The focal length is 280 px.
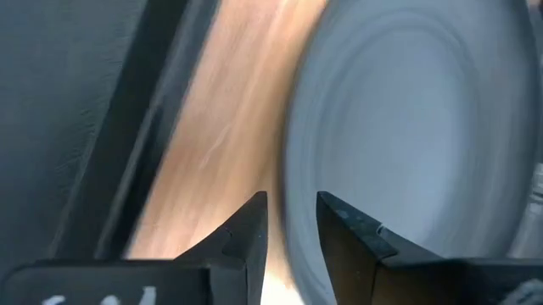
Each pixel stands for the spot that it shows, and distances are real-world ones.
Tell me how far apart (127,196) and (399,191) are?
0.519ft

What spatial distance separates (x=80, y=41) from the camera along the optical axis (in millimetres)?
92

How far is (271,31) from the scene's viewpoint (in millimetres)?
130

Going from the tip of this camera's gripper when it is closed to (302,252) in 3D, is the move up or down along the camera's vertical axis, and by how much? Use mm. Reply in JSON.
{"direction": "down", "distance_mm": 35}

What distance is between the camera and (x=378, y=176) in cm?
16.8

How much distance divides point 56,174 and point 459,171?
251 millimetres

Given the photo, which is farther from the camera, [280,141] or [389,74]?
[389,74]

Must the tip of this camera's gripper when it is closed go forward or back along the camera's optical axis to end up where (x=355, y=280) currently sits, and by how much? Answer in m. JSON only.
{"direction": "back", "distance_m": 0.040}

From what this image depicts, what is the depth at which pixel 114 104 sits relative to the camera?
9.8cm

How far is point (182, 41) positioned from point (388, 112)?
0.126 metres

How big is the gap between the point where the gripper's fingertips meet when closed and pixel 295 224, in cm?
4.0

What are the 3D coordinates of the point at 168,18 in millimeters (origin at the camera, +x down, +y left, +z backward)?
(-48, 36, -97)

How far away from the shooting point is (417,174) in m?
0.187

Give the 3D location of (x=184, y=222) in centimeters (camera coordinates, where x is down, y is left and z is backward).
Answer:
(3.0, 3.7, -11.8)

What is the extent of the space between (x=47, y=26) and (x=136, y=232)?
0.074 meters

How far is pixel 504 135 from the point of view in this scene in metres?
0.233

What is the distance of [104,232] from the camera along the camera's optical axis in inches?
3.62

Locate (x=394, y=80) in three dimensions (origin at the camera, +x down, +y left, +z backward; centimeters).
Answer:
(-4.5, -7.6, -16.8)

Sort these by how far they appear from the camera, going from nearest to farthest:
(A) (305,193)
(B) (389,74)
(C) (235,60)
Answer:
(C) (235,60) < (A) (305,193) < (B) (389,74)

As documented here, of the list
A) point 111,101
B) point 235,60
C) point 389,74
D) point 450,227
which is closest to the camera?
point 111,101

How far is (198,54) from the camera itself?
10.0 cm

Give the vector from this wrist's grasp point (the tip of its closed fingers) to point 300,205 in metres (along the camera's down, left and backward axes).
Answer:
(0.009, -0.005, -0.035)

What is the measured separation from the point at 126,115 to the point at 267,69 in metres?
0.066

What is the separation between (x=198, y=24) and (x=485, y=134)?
239mm

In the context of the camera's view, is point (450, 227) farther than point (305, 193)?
Yes

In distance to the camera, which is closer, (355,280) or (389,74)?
(355,280)

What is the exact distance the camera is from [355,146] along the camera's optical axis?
0.157 metres
